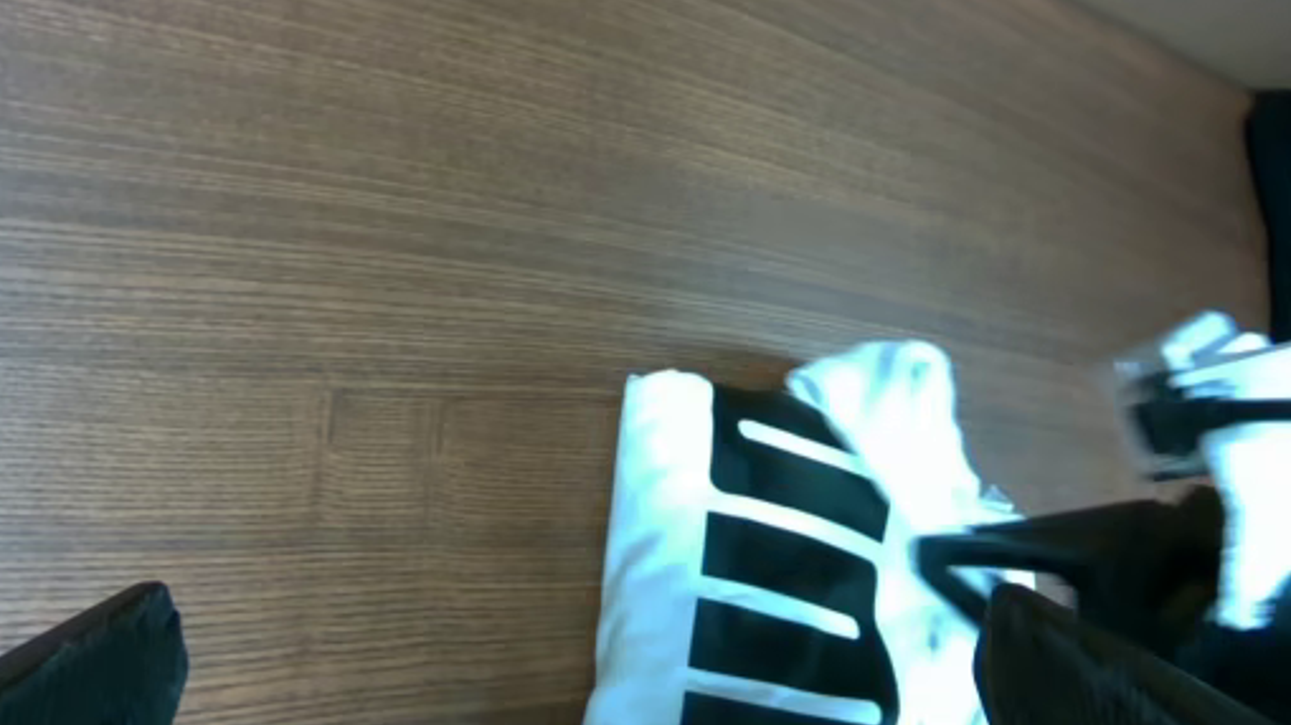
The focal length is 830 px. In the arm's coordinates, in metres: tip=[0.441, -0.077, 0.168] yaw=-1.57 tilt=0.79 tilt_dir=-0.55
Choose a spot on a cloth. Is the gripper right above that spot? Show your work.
Cloth: pixel (734, 652)
Going straight down, the gripper lands at: (306, 544)
Error right in the picture ≈ 0.138 m
Error up in the picture ≈ -0.037 m
Picture right, in the arm's axes = (cos(yaw), sin(yaw)) = (cos(-1.57), sin(-1.57)) = (0.001, -1.000)
Picture up, in the arm's axes = (-sin(yaw), cos(yaw)) = (1.000, 0.001)
Move = error right × picture right + error up × picture up = 0.138 × (0.001, -1.000) + (-0.037) × (1.000, 0.001) = (-0.037, -0.138) m
New position = tip + move = (0.441, -0.077) + (-0.037, -0.138) = (0.404, -0.215) m
Distance to move = √((-0.037)² + (-0.138)²) = 0.143 m
Lined up (within 0.02 m)? 0.143 ≥ 0.02, so no
